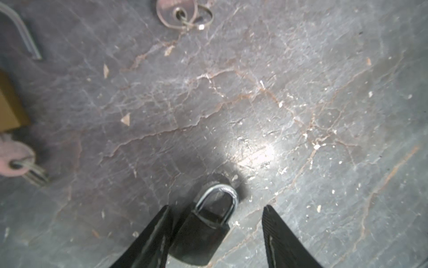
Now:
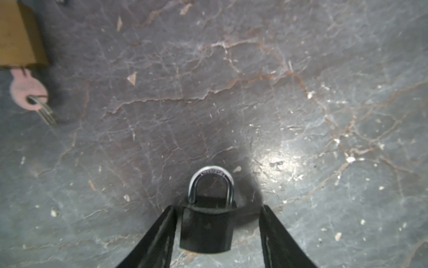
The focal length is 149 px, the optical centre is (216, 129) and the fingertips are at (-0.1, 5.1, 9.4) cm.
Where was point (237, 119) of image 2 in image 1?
[228, 135]
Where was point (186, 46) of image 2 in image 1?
[175, 82]
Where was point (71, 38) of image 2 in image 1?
[54, 92]
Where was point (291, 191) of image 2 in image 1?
[279, 183]
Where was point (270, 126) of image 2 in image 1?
[255, 135]
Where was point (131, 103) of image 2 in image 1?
[128, 143]
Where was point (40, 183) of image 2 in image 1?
[32, 250]
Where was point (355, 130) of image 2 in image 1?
[316, 124]
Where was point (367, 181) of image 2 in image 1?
[331, 160]
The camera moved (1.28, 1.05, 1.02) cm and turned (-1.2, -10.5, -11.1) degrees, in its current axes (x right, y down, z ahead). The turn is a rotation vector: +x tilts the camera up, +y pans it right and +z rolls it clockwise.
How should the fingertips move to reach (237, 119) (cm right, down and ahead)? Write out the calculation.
Same point in image 1: (228, 135)
Lens distortion: small
Corrected for the turn = (228, 135) rotated by (1.2, 10.5, 11.1) degrees = (255, 137)
Disparity in x = 255 − 237 = 18 px
Pixels from centre = 255 − 216 = 39 px
Depth = (focal length × move right − pixels from centre × move ahead) ÷ disparity = (149 × 1.28 − 39 × 1.02) ÷ 18 = (190.72 − 39.78) ÷ 18 = 150.94 ÷ 18 = 8.4 cm
Right of the camera = (x − centre x) × depth ÷ focal length = (237 − 216) × 8.4 ÷ 149 = 1.2 cm
Down from the camera = (y − centre y) × depth ÷ focal length = (119 − 129) × 8.4 ÷ 149 = -0.6 cm
Offset = (right, down, depth) − fingertips = (1.2, -0.6, 8.4) − (-0.1, 5.1, 9.4) = (1.3, -5.7, -1.0) cm
Between the fingers? no
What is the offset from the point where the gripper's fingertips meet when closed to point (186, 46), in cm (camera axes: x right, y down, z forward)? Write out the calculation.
Same point in image 1: (175, 82)
Lens distortion: small, but non-square pixels can throw off triangulation
Estimated depth ≈ 7.7 cm
Right of the camera ≈ -1.5 cm
Down from the camera ≈ -4.0 cm
Offset = (right, down, depth) − fingertips = (-1.5, -4.0, 7.7) − (-0.1, 5.1, 9.4) = (-1.4, -9.1, -1.7) cm
Between the fingers? no
